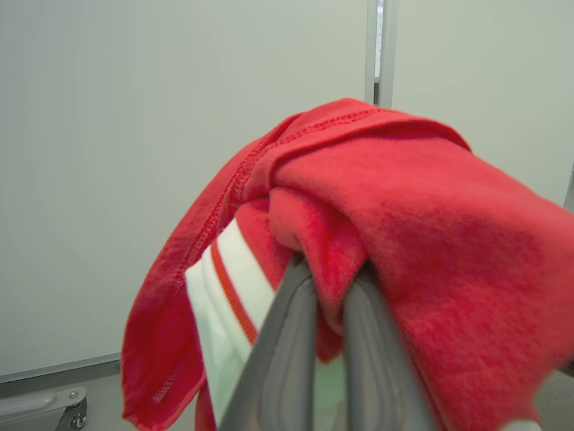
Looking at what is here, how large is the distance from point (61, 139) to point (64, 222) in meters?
0.172

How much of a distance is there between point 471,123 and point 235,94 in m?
0.736

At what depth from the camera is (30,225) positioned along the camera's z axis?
2.081 ft

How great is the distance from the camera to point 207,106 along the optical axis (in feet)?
2.156

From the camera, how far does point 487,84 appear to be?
83.6cm

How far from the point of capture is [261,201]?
0.104m

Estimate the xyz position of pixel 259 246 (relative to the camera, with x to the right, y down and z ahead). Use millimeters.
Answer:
(-8, 10, 96)

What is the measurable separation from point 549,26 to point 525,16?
0.124 metres

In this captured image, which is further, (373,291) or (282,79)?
(282,79)

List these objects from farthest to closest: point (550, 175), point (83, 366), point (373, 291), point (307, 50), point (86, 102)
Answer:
point (550, 175) → point (83, 366) → point (307, 50) → point (86, 102) → point (373, 291)

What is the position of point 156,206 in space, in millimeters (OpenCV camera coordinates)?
(-290, -20, 690)

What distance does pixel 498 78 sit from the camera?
842mm

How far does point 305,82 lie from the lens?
69.8 centimetres

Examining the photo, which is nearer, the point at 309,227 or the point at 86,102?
the point at 309,227

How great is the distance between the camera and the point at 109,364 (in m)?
0.834

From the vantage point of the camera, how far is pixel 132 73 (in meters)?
0.601

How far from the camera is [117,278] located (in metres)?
0.713

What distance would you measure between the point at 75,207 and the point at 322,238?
727mm

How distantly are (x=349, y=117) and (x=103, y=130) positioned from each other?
0.666 metres

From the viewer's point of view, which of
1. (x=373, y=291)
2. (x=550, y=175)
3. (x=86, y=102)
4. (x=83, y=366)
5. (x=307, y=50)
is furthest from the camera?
(x=550, y=175)

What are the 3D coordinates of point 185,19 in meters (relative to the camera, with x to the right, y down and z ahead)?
(-0.207, -0.400, 0.596)

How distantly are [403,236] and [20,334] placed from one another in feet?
3.010

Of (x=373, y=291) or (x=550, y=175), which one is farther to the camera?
(x=550, y=175)
